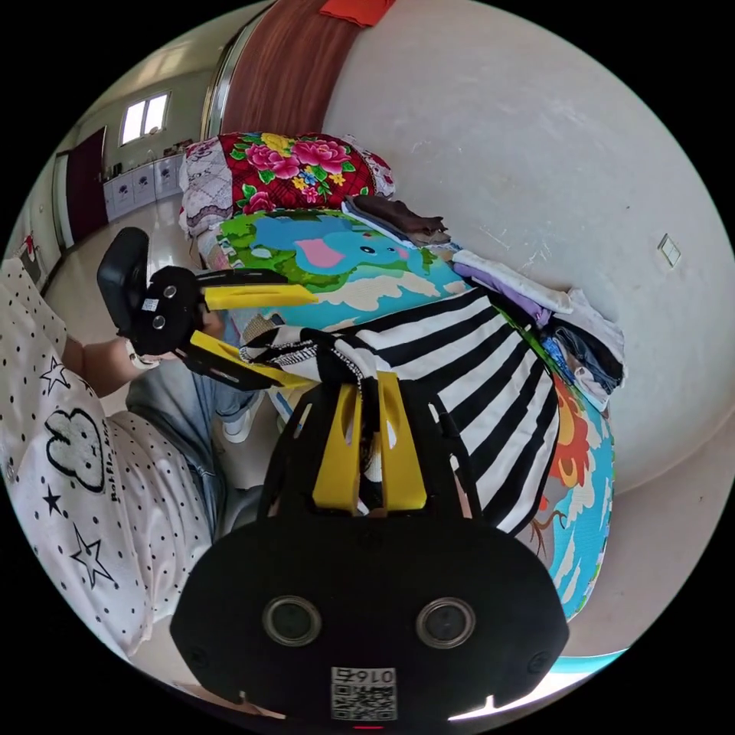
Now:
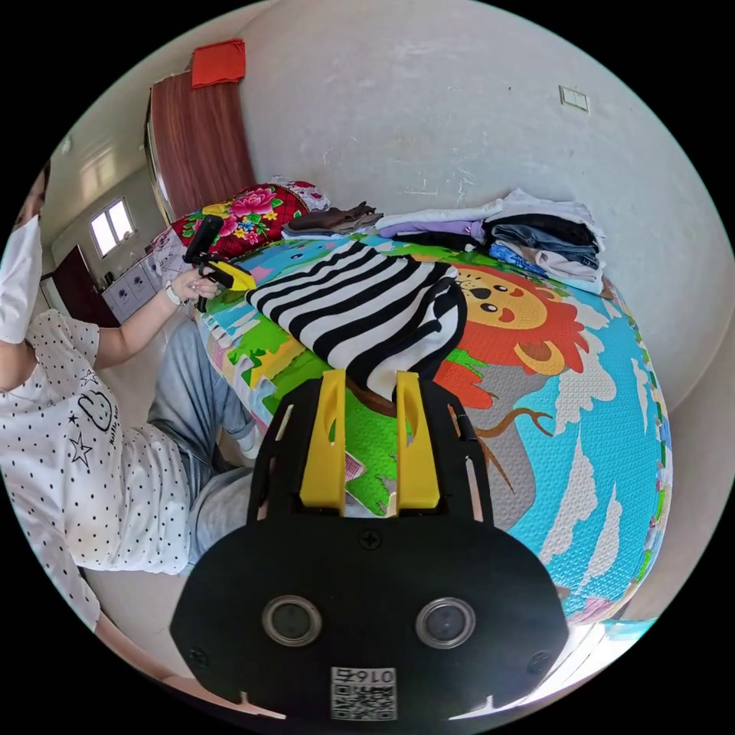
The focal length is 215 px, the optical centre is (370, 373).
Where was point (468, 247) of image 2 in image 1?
[528, 327]
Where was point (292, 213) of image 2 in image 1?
[359, 187]
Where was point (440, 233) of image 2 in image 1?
[512, 303]
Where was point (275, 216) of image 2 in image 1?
[342, 181]
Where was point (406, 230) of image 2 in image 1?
[483, 280]
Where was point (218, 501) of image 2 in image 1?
hidden
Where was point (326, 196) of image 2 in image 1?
[396, 184]
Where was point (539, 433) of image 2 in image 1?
[559, 528]
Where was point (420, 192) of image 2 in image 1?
[495, 238]
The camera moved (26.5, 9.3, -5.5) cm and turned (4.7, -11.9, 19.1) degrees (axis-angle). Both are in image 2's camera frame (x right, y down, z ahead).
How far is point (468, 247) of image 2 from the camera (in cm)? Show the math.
Match in image 1: (528, 327)
Lens distortion: too large to triangulate
Depth ≈ 55.4 cm
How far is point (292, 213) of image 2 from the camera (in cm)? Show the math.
Match in image 1: (359, 187)
Lens distortion: too large to triangulate
Depth ≈ 90.1 cm
